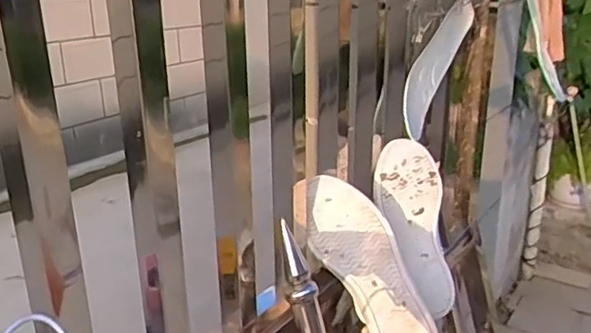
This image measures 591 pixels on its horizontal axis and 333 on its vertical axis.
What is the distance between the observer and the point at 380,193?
837mm

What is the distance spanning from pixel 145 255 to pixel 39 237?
0.423ft

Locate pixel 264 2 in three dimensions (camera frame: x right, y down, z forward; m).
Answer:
(-0.033, -0.177, 0.614)

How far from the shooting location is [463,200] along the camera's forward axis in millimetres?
1369

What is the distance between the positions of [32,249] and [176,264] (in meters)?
0.141

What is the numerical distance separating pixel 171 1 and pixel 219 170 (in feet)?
0.565

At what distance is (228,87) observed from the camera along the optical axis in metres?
0.547

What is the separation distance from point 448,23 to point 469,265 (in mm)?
516

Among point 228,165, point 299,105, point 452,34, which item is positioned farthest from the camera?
point 452,34

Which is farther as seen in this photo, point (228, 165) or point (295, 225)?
point (295, 225)

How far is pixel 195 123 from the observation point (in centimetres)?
56.9

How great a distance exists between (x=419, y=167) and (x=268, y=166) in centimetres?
28.1

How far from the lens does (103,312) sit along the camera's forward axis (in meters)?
0.521

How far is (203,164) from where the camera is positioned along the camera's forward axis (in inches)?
23.02

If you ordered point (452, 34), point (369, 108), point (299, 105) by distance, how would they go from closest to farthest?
point (299, 105)
point (369, 108)
point (452, 34)

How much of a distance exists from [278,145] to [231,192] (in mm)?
103

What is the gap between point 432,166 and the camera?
85.7 centimetres

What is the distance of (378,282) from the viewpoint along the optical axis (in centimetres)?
70.3

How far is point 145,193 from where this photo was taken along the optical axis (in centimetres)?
49.7

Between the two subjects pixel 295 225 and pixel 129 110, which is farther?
pixel 295 225

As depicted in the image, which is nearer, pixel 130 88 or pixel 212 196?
pixel 130 88

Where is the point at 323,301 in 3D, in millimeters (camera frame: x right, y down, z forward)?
(55, 263, 1092)

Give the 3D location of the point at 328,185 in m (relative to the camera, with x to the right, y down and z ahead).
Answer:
(0.044, 0.025, 0.744)
